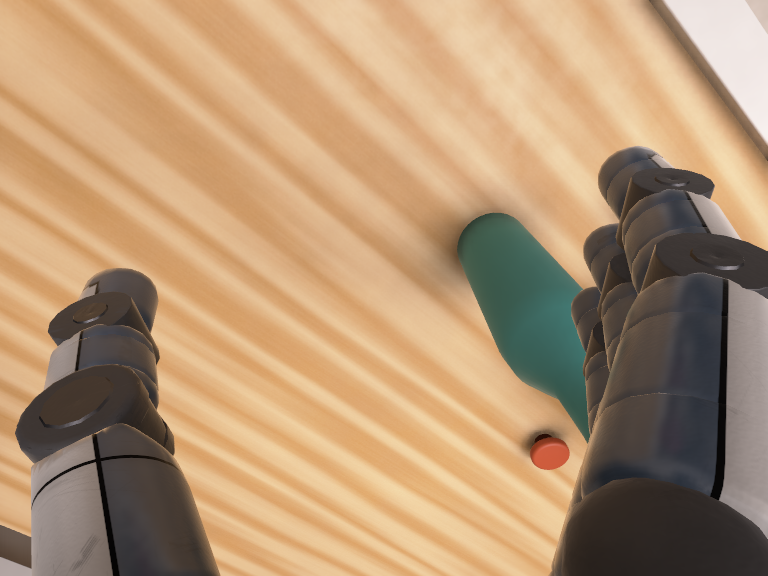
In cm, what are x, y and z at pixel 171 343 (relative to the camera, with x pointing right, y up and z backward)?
(-22.0, -5.8, -45.3)

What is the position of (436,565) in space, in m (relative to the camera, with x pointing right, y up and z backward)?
(0.076, -0.400, -0.630)

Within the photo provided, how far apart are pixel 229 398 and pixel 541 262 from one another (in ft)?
1.202

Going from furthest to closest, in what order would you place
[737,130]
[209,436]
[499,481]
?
[499,481], [209,436], [737,130]

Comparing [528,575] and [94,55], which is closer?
[94,55]

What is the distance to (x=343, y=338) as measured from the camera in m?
0.454

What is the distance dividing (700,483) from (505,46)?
0.365 meters

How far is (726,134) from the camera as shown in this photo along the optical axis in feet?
1.211

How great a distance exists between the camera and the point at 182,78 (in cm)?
34.3

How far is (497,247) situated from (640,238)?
0.249 metres

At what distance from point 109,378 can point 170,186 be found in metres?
0.337

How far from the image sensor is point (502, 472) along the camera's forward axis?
0.547 meters

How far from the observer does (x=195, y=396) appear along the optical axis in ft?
1.590

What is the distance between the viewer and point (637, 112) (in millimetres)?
360

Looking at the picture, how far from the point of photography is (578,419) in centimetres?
20.8

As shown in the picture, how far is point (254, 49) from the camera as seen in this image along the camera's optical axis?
33.5 cm

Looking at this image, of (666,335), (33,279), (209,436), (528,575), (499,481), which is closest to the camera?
(666,335)

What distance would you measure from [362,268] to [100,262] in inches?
9.71

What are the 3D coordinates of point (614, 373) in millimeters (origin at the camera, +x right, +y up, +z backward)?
(32, -12, -60)

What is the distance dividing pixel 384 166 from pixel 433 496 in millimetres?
423

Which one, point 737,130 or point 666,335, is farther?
point 737,130

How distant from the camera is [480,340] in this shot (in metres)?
0.458

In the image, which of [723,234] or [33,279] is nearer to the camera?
[723,234]
